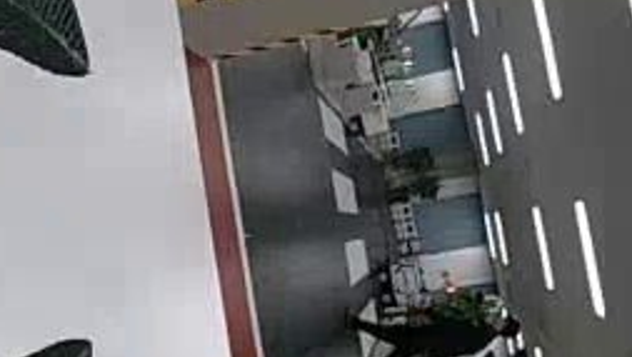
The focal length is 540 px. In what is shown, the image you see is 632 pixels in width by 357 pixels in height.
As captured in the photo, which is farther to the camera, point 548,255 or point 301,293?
point 548,255

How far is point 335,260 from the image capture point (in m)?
6.036

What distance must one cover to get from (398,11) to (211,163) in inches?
50.53

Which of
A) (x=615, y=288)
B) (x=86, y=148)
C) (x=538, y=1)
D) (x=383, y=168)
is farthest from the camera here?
(x=383, y=168)

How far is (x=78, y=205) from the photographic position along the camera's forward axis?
364 millimetres

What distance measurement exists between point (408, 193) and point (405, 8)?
8650 mm

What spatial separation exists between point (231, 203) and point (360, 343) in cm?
398.9

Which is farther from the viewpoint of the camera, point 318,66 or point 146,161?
point 318,66

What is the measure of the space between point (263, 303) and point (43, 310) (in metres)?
3.218

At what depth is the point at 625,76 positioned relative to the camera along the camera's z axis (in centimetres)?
427.3

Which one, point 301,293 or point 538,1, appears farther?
point 538,1

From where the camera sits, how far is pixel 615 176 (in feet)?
15.840

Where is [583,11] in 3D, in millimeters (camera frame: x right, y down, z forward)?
(2385, -1492, 4954)

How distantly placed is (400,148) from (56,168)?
35.830 feet

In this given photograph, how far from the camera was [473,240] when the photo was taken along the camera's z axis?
36.293 ft

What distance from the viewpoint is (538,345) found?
9.493 m

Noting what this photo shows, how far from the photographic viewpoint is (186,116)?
56.0cm

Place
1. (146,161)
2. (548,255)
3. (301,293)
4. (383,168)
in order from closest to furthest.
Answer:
(146,161), (301,293), (548,255), (383,168)

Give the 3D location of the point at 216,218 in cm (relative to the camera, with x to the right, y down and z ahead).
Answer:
(-55.1, 22.2, 296.9)

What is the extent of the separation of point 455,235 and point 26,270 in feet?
37.059

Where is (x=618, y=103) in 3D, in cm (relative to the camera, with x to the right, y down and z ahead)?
(247.4, -61.1, 451.4)

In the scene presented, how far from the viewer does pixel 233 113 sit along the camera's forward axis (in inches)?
143.23

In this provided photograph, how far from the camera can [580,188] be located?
597.0 centimetres
